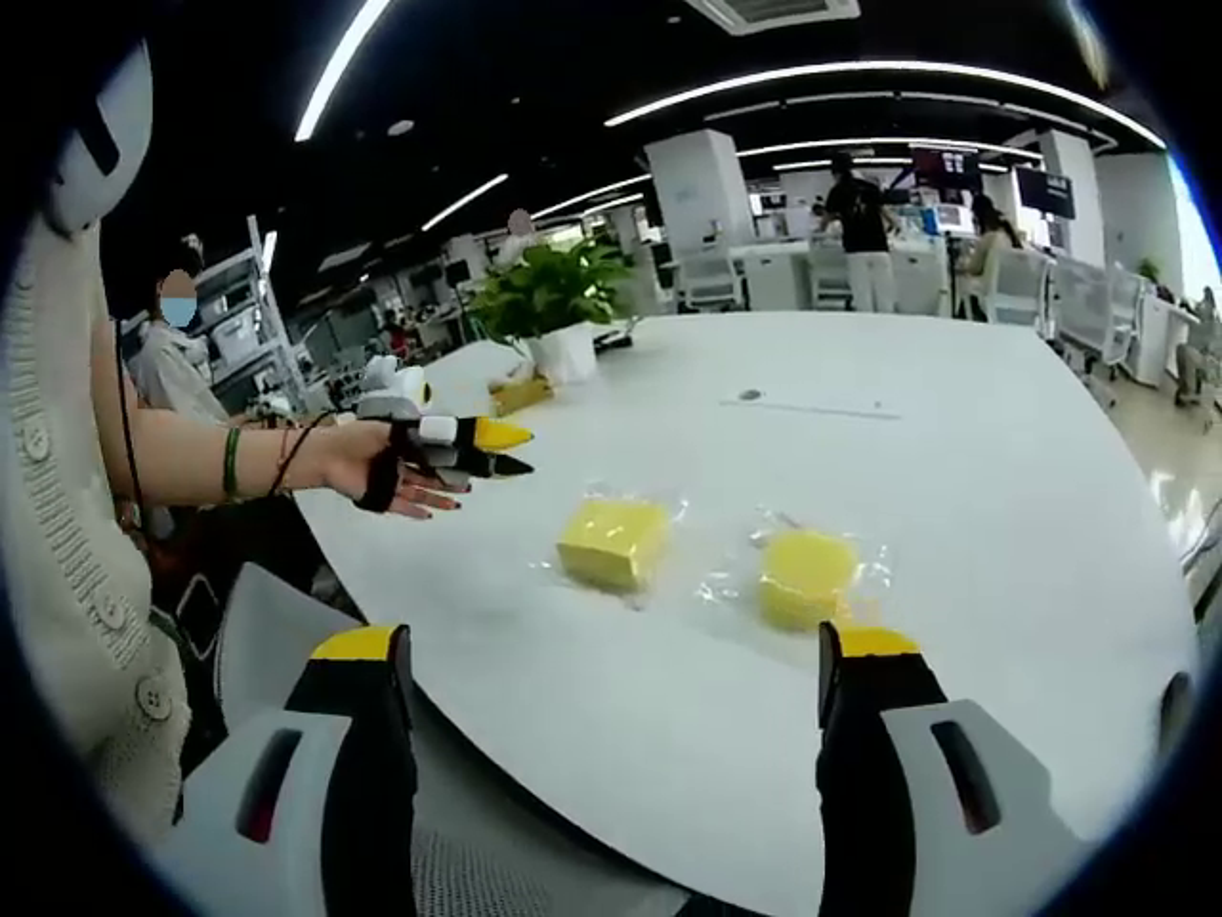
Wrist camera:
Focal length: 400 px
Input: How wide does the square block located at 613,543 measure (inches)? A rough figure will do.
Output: Maybe 4in.
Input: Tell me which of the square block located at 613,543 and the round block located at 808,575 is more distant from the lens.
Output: The square block, by depth.
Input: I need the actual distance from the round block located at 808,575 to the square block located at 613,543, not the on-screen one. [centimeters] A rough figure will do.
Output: Straight line: 17cm.
